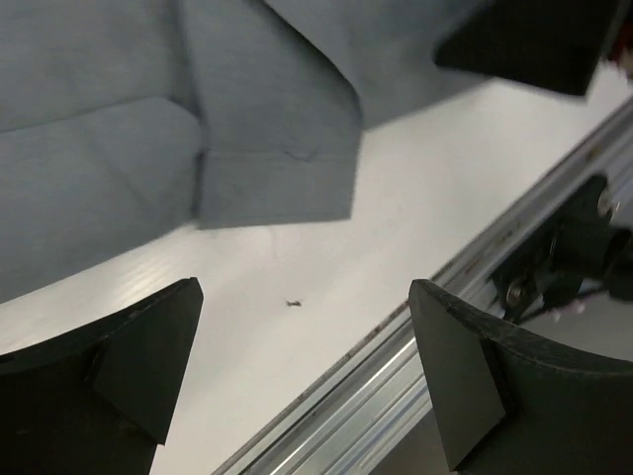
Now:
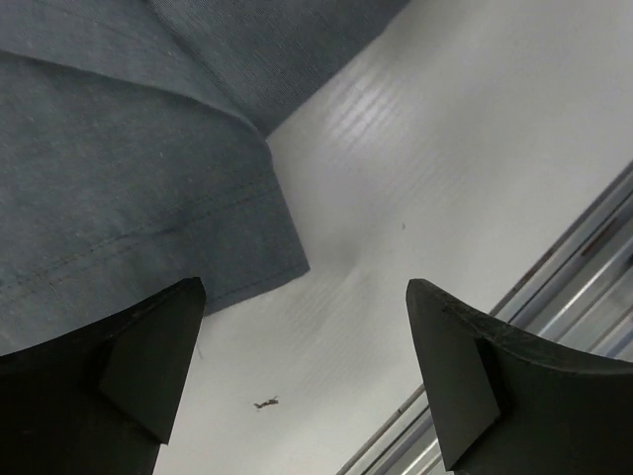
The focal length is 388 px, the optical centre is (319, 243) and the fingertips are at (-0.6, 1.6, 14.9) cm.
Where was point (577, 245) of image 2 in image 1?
[462, 265]
